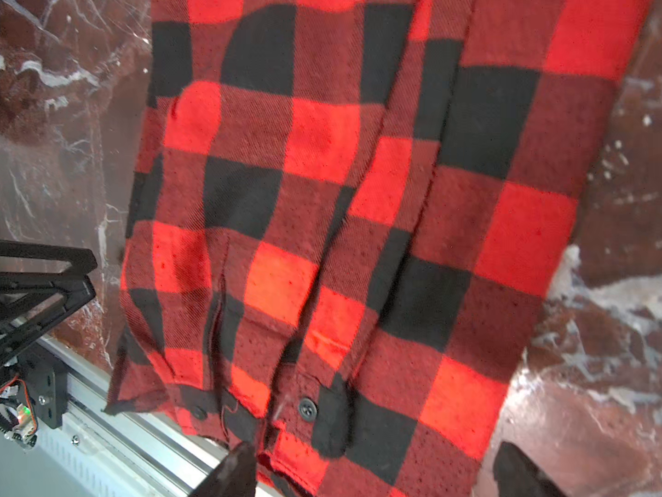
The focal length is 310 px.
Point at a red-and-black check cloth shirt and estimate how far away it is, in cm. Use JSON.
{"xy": [369, 144], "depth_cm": 14.9}
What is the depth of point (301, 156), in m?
0.164
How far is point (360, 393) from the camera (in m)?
0.169
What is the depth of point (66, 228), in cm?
28.0
